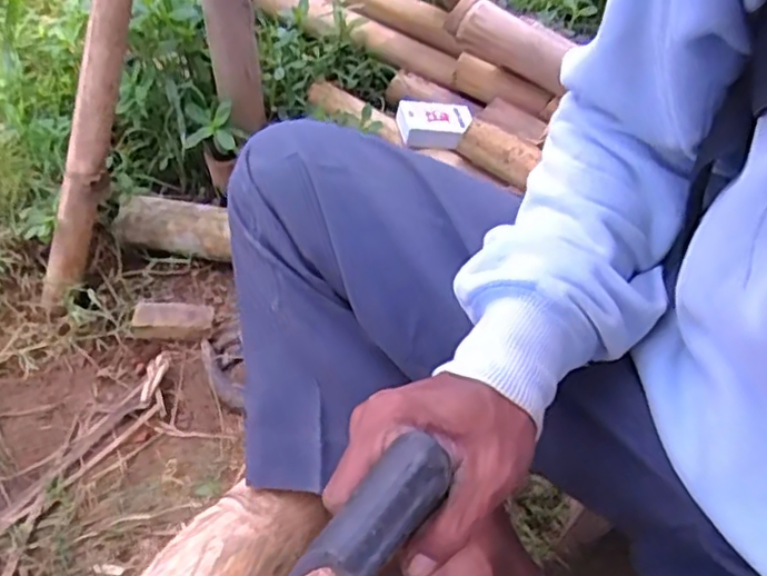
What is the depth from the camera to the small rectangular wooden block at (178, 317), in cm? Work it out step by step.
Edge pixels: (131, 318), (214, 318)
True span parallel to the image plane ≈ 9.4 cm
Span in pixels = 214 − 131 = 83 px
Focal length ≈ 720 px
Depth = focal length × true span / span in pixels = 720 × 9.4 / 83 = 81.5 cm
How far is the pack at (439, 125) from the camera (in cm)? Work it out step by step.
Edge pixels: (396, 116), (471, 122)
True span parallel to the image plane ≈ 10.1 cm
Span in pixels = √((471 − 396)² + (122 − 116)²) = 75 px
Depth = focal length × true span / span in pixels = 720 × 10.1 / 75 = 97.0 cm
